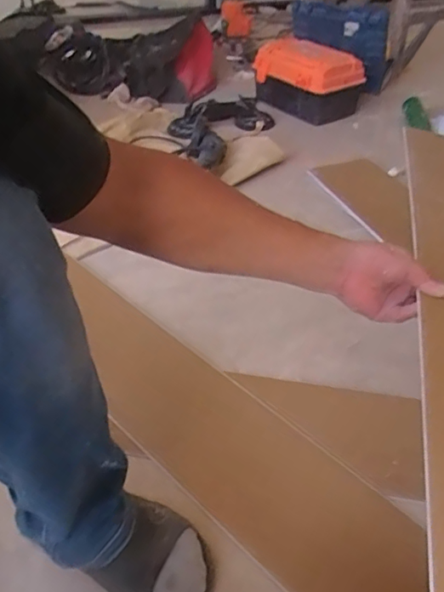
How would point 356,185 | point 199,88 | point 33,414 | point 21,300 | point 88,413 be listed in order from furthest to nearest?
1. point 199,88
2. point 356,185
3. point 88,413
4. point 33,414
5. point 21,300

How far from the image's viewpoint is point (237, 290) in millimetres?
973

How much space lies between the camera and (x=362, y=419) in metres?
0.753

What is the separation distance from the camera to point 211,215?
493 millimetres

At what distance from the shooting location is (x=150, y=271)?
3.651 ft

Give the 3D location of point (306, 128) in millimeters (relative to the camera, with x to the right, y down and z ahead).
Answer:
(286, -560, 1752)

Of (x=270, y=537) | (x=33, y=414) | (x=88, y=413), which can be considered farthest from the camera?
(x=270, y=537)

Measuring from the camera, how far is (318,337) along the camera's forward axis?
0.905m

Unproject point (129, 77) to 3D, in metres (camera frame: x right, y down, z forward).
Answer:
(-0.321, -0.763, 1.859)

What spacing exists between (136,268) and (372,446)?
63.7 cm

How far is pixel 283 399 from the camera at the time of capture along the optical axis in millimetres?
808

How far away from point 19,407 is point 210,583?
14.76 inches

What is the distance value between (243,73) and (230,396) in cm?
178.2

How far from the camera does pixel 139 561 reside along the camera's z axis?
1.862 feet

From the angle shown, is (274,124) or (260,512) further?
(274,124)

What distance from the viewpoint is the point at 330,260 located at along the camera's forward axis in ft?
1.835

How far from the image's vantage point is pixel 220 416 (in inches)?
31.82

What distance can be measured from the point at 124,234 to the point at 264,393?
1.390 feet

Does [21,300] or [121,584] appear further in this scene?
[121,584]

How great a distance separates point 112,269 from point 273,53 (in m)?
1.075

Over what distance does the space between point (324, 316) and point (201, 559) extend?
465 mm

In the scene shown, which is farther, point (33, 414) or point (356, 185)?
point (356, 185)

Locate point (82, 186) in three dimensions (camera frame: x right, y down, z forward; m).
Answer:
(-0.098, -0.077, 0.372)
